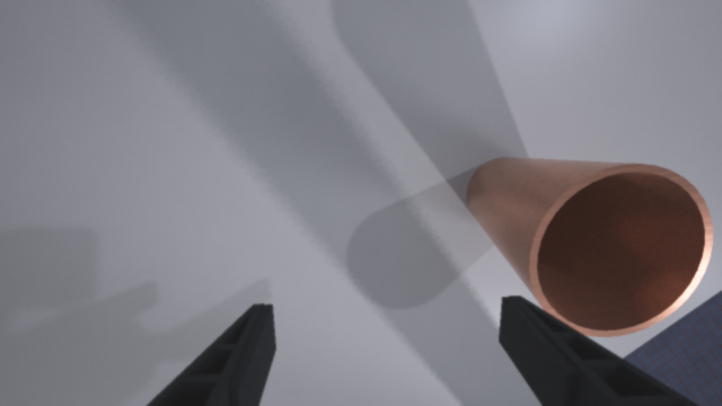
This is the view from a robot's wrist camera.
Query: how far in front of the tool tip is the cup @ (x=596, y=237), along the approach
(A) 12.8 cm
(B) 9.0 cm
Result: B
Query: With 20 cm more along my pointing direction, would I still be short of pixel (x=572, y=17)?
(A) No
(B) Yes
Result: A
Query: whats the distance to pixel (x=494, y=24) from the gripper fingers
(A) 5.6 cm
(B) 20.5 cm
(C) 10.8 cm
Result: B
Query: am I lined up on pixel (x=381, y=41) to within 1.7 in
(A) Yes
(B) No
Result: B
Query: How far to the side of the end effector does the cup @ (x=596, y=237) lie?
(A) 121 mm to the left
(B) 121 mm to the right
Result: B
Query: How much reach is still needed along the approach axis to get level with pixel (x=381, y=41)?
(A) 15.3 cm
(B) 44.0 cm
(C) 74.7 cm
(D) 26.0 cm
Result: A
